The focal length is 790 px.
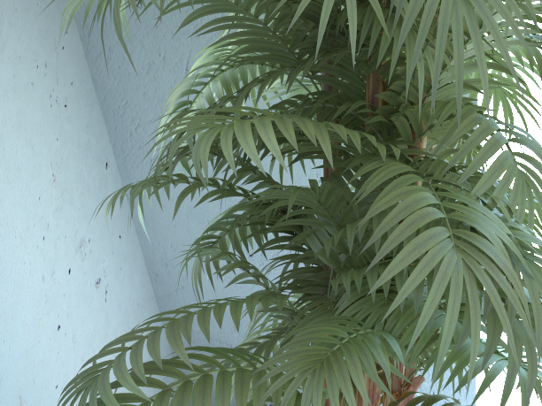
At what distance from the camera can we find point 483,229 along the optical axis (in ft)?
2.48

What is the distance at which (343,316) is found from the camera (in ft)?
3.11

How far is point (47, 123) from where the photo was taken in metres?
2.14

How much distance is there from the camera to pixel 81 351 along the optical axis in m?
2.37

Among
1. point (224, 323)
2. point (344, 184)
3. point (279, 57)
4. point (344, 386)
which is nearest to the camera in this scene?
point (344, 386)

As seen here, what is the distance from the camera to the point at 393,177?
1.05 m

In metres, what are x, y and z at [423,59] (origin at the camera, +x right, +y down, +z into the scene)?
(0.20, -0.18, 1.02)

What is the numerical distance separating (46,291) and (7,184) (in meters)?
0.36

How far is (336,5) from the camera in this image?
3.48 ft

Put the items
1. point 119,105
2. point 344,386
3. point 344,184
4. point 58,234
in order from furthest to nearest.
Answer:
point 119,105 → point 58,234 → point 344,184 → point 344,386

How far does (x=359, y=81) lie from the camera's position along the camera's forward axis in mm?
1168

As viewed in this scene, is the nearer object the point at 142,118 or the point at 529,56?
the point at 529,56

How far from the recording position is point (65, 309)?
228 centimetres

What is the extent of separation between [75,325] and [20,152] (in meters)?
0.59

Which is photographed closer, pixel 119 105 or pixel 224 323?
pixel 119 105

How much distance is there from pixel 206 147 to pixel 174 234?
189 cm

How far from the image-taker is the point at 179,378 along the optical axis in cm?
90

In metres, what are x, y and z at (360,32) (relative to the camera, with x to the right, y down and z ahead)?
(0.12, -0.24, 1.10)

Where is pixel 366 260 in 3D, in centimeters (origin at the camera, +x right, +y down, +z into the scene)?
(13, 8, 108)

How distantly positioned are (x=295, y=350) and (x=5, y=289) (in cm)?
137

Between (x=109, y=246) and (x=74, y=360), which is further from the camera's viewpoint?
(x=109, y=246)

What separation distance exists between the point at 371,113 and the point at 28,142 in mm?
1211

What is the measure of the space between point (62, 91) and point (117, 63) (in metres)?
0.19
